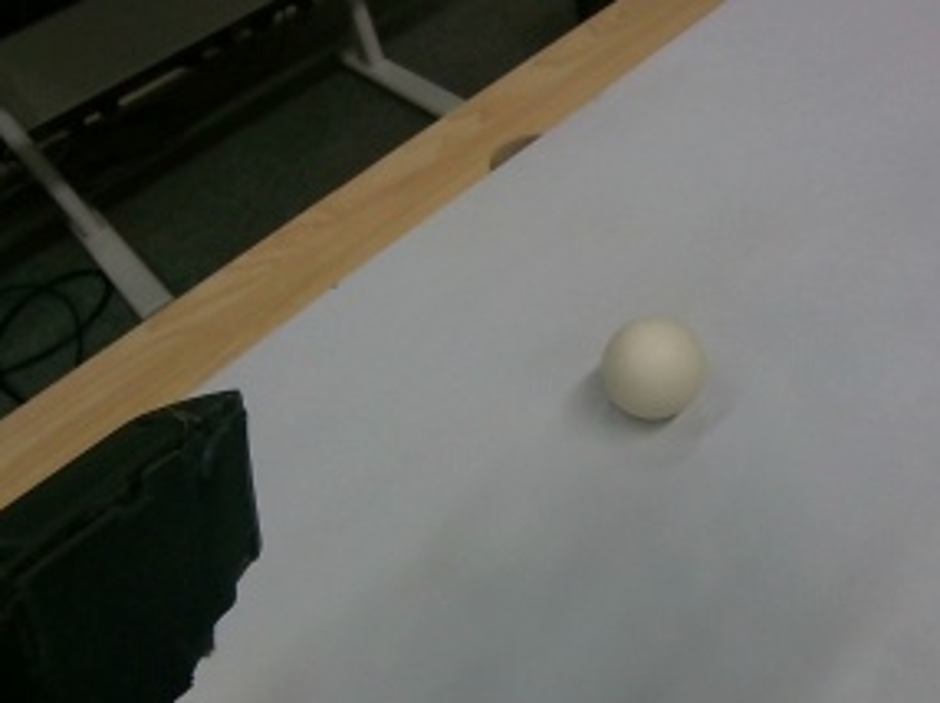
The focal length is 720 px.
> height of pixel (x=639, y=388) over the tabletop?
It's 27 mm up.
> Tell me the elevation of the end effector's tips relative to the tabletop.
I'd estimate 148 mm.
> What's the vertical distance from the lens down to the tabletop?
It's 244 mm up.
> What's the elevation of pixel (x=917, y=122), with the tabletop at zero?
Its height is 0 mm.
